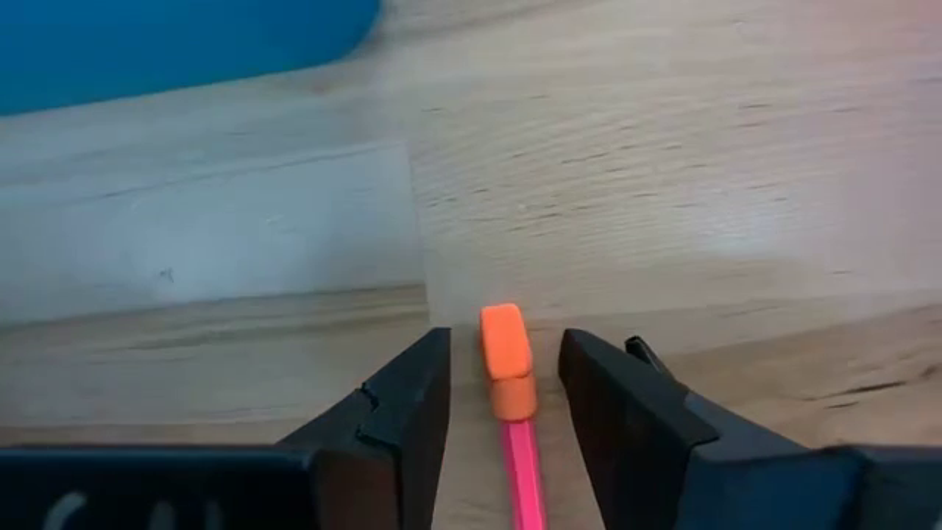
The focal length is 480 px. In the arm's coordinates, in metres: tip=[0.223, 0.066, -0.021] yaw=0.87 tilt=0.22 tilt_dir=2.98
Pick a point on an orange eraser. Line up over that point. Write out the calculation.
Orange eraser: pixel (505, 343)
Going straight down, the gripper lands at: (518, 352)
Error right in the image ~ -0.003 m
Error up in the image ~ 0.004 m
Image right, in the arm's axes = (cos(yaw), sin(yaw)) = (cos(0.87), sin(0.87)) = (0.645, 0.764)
Image up, in the arm's axes = (-sin(yaw), cos(yaw)) = (-0.764, 0.645)
Move = error right * image right + error up * image up = -0.003 * (0.645, 0.764) + 0.004 * (-0.764, 0.645) = (-0.005, 0.000) m
Goal = tip + move = (0.223, 0.066) + (-0.005, 0.000) = (0.218, 0.066) m
Distance to move = sqrt((-0.005)**2 + 0.000**2) = 0.005 m
Lined up before moving (within 0.02 m)? 0.005 < 0.02, so yes
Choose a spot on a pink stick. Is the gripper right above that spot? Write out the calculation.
Pink stick: pixel (521, 457)
Going straight down, the gripper lands at: (518, 352)
Error right in the image ~ 0.001 m
Error up in the image ~ -0.021 m
Image right, in the arm's axes = (cos(yaw), sin(yaw)) = (cos(0.87), sin(0.87)) = (0.645, 0.764)
Image up, in the arm's axes = (-sin(yaw), cos(yaw)) = (-0.764, 0.645)
Move = error right * image right + error up * image up = 0.001 * (0.645, 0.764) + (-0.021) * (-0.764, 0.645) = (0.017, -0.013) m
Goal = tip + move = (0.223, 0.066) + (0.017, -0.013) = (0.240, 0.053) m
Distance to move = sqrt(0.017**2 + (-0.013)**2) = 0.021 m
Lined up (within 0.02 m)? 0.021 >= 0.02, so no
